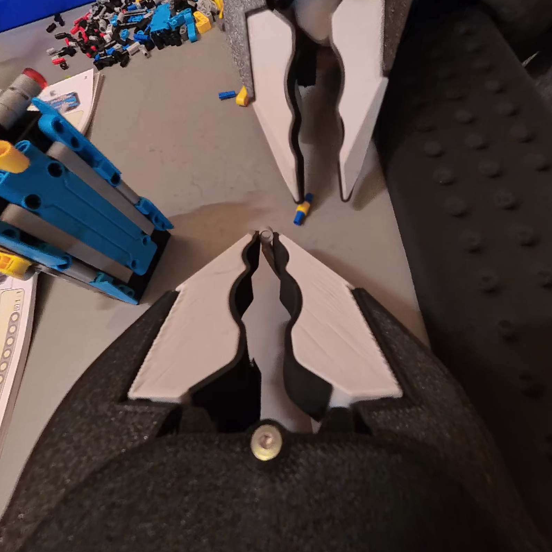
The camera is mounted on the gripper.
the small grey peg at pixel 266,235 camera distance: 14.2 centimeters
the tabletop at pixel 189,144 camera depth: 23.8 centimeters
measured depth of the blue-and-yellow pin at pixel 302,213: 18.6 centimeters
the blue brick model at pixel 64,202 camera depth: 11.9 centimeters
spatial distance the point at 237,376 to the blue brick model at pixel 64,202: 11.2 centimeters
